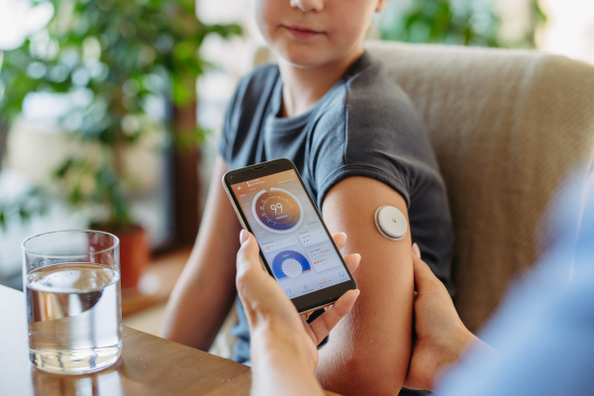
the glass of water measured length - 10.9 cm
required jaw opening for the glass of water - 7.1 cm
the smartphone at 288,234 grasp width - 5.9 cm
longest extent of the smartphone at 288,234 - 13.5 cm
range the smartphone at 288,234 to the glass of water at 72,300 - 18.6 cm
